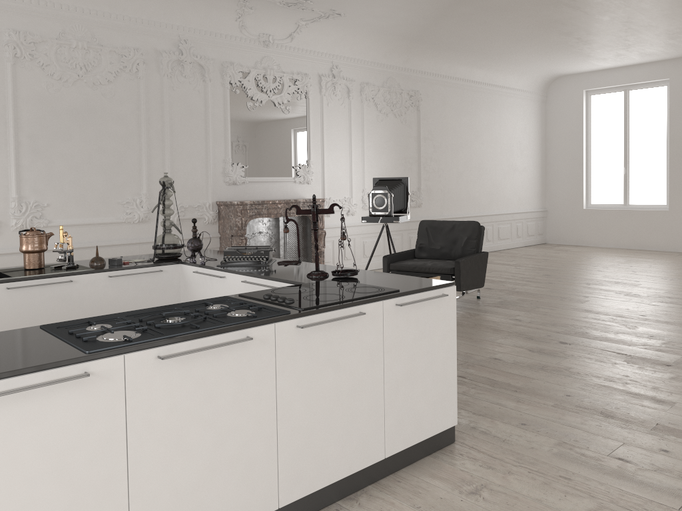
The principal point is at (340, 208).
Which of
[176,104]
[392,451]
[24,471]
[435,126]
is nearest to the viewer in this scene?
[24,471]

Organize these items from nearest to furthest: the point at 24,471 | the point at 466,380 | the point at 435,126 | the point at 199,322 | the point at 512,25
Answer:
the point at 24,471, the point at 199,322, the point at 466,380, the point at 512,25, the point at 435,126

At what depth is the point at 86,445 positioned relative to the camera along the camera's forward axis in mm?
1882

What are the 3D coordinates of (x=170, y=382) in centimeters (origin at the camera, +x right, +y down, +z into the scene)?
(-60, 61, 207)

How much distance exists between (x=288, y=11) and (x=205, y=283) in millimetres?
5133

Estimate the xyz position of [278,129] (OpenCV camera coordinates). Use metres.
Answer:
(-0.90, -1.14, 8.51)

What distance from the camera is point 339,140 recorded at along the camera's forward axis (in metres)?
9.30

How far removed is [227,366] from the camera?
223 centimetres

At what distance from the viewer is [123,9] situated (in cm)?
691

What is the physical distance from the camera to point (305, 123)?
29.0ft

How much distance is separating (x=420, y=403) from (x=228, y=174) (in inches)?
215

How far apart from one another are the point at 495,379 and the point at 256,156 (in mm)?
5021

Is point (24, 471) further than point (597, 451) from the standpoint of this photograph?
No

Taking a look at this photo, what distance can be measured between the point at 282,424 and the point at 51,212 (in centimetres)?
506

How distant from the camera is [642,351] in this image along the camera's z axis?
489cm

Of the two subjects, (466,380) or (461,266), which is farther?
(461,266)

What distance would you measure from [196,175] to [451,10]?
13.6 ft

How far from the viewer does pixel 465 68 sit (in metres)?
11.4

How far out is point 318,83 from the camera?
8988 millimetres

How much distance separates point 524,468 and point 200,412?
1704 millimetres

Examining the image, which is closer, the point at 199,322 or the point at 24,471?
the point at 24,471

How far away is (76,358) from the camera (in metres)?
1.87

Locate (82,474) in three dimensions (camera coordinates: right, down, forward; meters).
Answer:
(-0.82, 0.85, 1.87)
